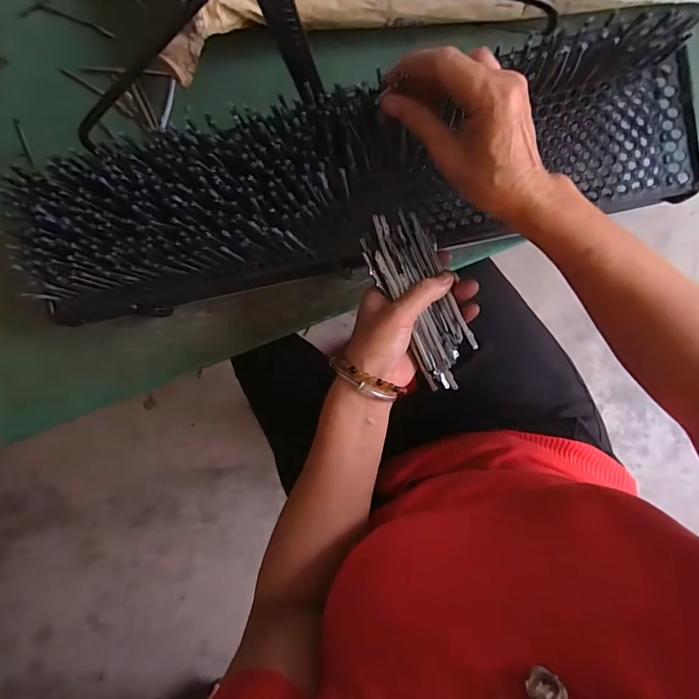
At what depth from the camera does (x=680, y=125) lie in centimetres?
33.7

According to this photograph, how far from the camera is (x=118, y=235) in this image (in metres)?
0.36

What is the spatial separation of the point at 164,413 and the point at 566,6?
117.3 centimetres

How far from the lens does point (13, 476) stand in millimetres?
1206

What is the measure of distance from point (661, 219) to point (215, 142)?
3.520 feet

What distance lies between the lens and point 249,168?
33.7 centimetres

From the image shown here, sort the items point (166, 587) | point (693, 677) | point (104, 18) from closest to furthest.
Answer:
point (693, 677), point (104, 18), point (166, 587)

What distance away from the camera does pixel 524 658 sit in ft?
0.69

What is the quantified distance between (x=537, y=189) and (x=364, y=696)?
319mm

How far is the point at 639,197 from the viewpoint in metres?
0.34

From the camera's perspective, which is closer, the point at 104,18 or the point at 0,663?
the point at 104,18

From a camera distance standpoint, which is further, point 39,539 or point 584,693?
point 39,539

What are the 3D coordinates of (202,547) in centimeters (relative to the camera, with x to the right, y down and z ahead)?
(-43.2, 58.2, 121.3)

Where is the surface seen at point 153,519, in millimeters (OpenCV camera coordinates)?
(-572, 495, 1201)

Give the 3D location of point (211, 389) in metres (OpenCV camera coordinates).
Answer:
(-0.383, 0.112, 1.141)

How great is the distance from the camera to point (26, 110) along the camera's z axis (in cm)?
49.2

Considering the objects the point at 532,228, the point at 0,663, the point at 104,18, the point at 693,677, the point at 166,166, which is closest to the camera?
the point at 693,677

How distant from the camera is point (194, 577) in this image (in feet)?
4.05

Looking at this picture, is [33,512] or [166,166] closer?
[166,166]

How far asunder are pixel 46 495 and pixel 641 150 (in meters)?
1.58

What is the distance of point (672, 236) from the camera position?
0.98 meters

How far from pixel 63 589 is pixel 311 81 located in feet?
5.33

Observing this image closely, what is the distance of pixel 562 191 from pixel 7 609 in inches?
72.34
